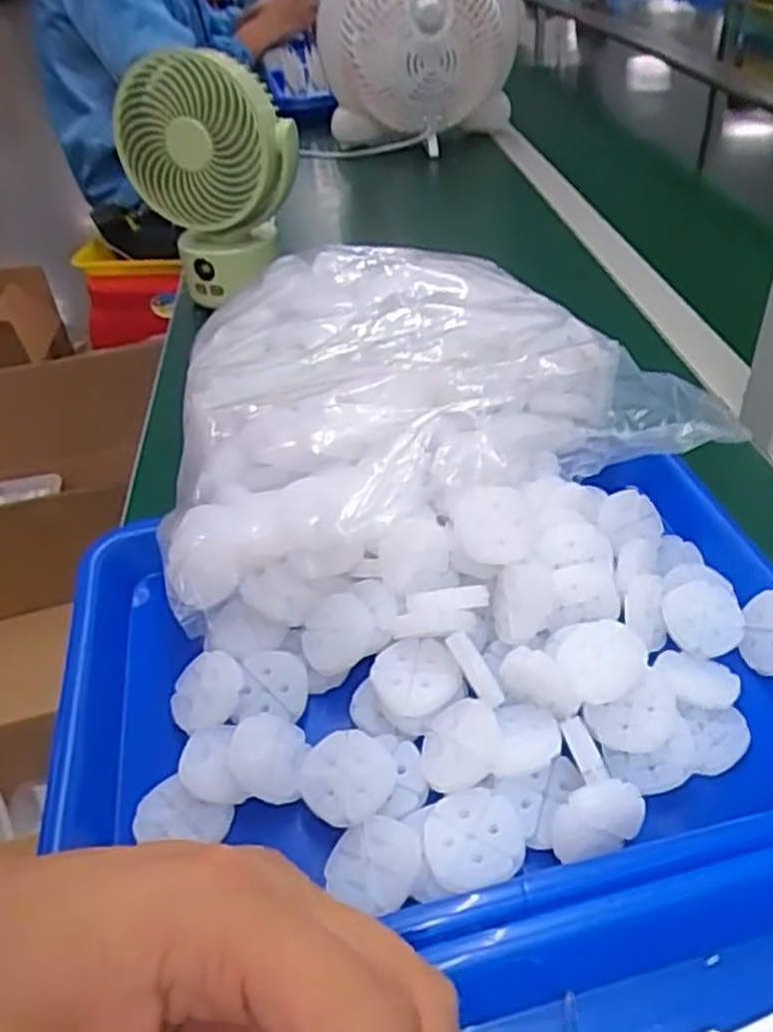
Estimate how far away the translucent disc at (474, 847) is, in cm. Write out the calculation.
Opposite edges: (473, 787), (473, 891)
Physical span ≈ 3.8 cm
Apparent span = 891 − 787 = 104 px
Focal length ≈ 770 px
Depth = focal length × physical span ÷ apparent span = 770 × 3.8 ÷ 104 = 28.1 cm
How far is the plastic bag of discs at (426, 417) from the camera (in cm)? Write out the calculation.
Opposite edges: (172, 608), (728, 409)
Physical span ≈ 36.4 cm
Apparent span = √((728 − 172)² + (608 − 409)²) = 591 px
Depth = focal length × physical span ÷ apparent span = 770 × 36.4 ÷ 591 = 47.4 cm
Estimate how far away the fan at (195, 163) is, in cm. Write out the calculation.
Opposite edges: (204, 48), (204, 308)
Physical span ≈ 21.7 cm
Apparent span = 308 − 48 = 260 px
Depth = focal length × physical span ÷ apparent span = 770 × 21.7 ÷ 260 = 64.3 cm
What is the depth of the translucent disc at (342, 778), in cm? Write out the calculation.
Opposite edges: (299, 777), (397, 777)
Physical span ≈ 3.9 cm
Apparent span = 397 − 299 = 98 px
Depth = focal length × physical span ÷ apparent span = 770 × 3.9 ÷ 98 = 30.6 cm
